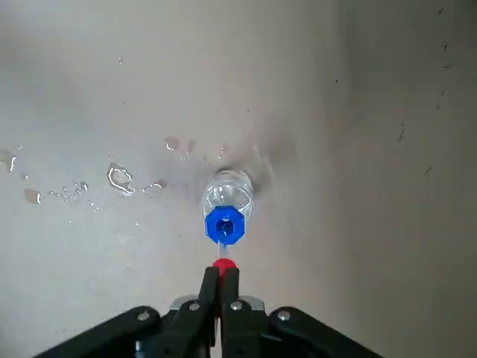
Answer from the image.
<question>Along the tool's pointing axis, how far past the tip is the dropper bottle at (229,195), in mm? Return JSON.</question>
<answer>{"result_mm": 132}</answer>
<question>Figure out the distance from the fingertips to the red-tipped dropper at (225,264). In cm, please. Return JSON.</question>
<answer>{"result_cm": 1.2}</answer>
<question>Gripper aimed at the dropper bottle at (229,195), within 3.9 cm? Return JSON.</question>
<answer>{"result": true}</answer>
